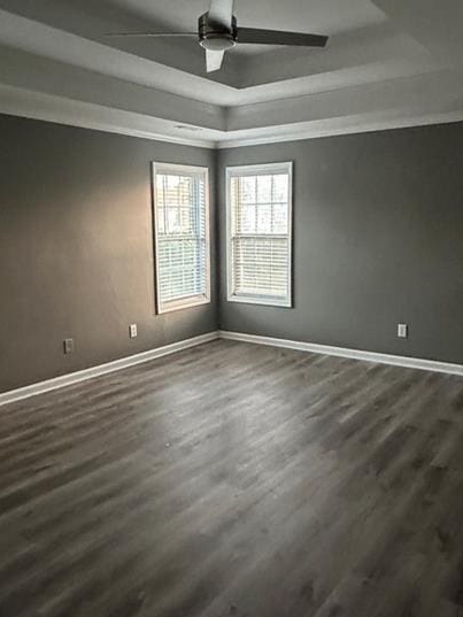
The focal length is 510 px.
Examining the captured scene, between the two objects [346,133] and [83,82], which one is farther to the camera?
[346,133]

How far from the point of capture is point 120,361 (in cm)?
536

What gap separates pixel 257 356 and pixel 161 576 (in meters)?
3.59

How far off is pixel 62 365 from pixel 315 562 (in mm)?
3203

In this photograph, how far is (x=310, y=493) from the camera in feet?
9.54

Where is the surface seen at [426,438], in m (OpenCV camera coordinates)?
(1.36, 0.90, 3.60)

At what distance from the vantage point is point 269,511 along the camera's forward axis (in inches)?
108

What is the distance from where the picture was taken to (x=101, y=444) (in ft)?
11.8

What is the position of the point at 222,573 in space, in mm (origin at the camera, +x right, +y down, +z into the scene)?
(-39, 1154, 2277)

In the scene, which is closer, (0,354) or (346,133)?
(0,354)

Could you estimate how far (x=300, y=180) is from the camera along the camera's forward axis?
5.70 metres

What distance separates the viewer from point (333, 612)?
205cm

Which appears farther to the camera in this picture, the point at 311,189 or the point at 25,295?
the point at 311,189

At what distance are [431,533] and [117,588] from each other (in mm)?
1497

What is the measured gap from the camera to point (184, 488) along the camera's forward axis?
118 inches

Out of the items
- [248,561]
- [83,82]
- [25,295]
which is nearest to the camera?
[248,561]

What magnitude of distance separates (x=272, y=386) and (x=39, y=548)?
8.69 ft

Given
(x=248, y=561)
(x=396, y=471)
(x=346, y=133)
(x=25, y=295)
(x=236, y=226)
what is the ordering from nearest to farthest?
(x=248, y=561)
(x=396, y=471)
(x=25, y=295)
(x=346, y=133)
(x=236, y=226)

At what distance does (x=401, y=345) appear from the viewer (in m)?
5.31

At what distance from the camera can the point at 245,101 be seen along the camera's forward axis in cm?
481

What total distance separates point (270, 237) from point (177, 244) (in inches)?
43.3

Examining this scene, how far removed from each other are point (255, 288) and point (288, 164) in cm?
153

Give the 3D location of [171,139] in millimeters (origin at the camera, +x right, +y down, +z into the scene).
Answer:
(-652, -1848, 5579)
